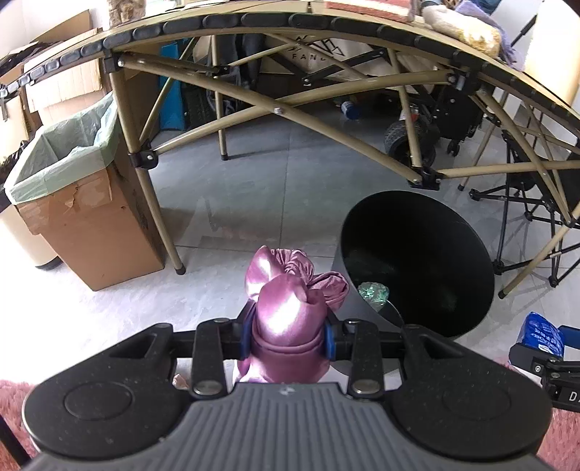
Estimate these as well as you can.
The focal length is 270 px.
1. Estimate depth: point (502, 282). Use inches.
23.0 inches, roughly.
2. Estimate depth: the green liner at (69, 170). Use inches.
11.4 inches, roughly.
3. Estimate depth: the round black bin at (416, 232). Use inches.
15.5 inches, roughly.
